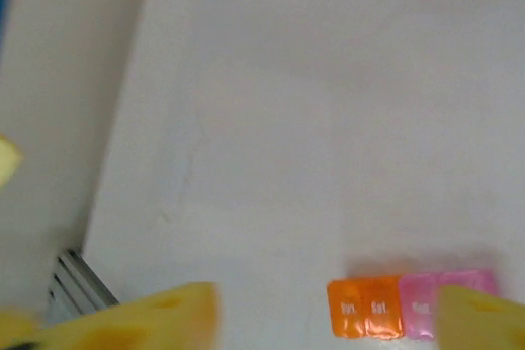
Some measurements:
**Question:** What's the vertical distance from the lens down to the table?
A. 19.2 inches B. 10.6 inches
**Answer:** B

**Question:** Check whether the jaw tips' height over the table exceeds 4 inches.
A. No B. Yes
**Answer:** B

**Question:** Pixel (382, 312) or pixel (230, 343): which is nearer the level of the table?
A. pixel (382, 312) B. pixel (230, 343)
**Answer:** B

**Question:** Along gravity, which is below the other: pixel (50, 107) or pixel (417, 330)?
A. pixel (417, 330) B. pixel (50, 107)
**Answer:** A

